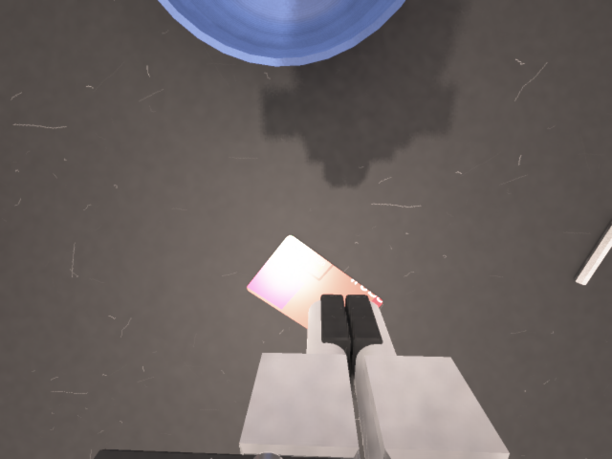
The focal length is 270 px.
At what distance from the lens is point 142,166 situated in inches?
6.50

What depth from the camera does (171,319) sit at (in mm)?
203

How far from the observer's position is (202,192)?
17.0cm

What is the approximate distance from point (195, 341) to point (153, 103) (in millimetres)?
171

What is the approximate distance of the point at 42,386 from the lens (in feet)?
0.75

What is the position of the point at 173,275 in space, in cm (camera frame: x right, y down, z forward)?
(-9.5, 3.3, 19.1)

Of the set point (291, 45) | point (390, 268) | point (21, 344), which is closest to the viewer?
point (291, 45)

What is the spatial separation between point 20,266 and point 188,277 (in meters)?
0.12

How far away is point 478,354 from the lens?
20.9 centimetres

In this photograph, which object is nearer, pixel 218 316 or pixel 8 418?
pixel 218 316

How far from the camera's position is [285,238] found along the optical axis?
179 millimetres

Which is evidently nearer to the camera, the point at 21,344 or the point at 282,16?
the point at 282,16

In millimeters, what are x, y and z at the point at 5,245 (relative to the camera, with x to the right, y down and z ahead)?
(-210, 11, 185)

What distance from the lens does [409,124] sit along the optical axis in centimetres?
15.4

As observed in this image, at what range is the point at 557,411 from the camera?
228 millimetres

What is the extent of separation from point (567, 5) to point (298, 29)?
0.448ft

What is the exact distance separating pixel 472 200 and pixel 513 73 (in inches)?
2.80

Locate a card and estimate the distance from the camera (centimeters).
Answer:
[301, 280], 18.9 centimeters
